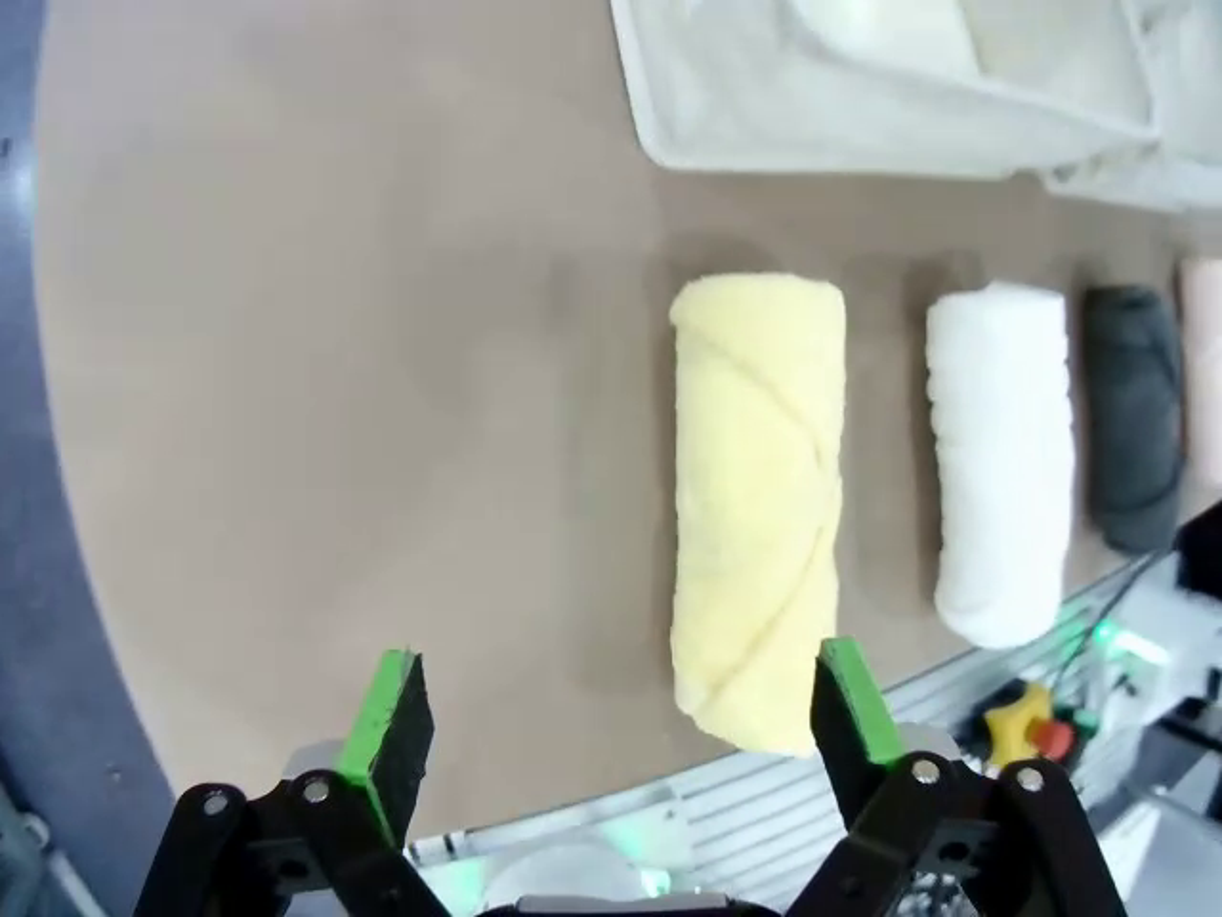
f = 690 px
the yellow towel seen at x=758, y=505 how wide
No need to be exact. Write numbers in words.
Answer: seventy-five millimetres
